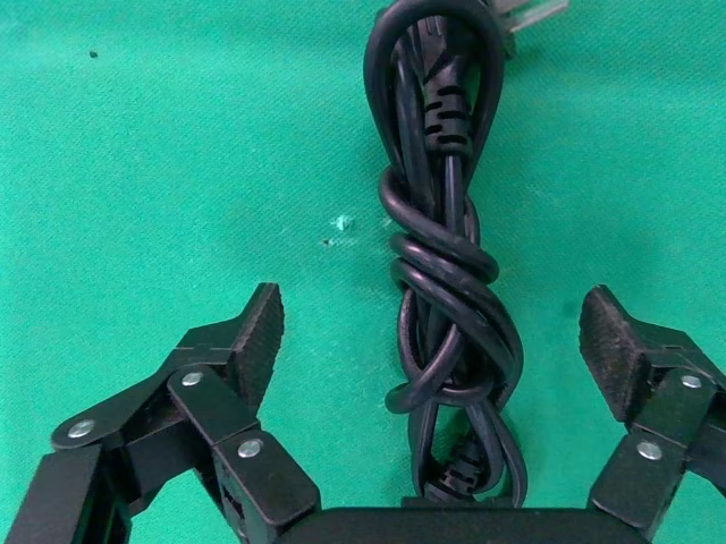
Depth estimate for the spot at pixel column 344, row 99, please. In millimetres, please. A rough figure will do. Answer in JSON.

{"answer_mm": 177}

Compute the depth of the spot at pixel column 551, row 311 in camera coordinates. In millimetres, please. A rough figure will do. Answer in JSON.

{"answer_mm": 176}

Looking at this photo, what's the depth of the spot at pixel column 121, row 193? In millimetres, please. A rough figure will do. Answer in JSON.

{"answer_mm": 199}

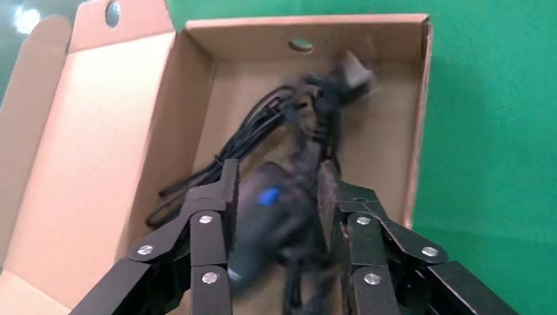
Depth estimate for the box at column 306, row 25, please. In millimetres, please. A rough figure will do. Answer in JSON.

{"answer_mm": 260}

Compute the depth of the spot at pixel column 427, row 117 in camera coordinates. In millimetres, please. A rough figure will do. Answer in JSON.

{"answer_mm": 260}

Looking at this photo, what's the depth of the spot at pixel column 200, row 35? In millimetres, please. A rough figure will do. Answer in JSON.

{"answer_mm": 300}

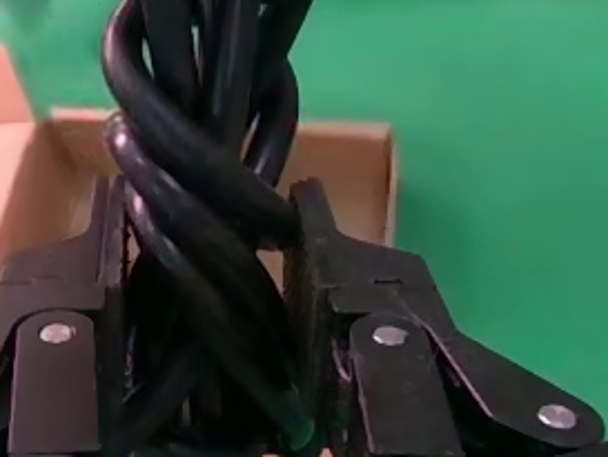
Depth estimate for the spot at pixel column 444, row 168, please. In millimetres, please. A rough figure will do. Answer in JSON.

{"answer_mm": 500}

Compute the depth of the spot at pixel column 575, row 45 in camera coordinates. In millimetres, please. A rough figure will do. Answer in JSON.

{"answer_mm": 529}

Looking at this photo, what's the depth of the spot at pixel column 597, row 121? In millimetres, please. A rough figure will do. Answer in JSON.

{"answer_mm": 507}

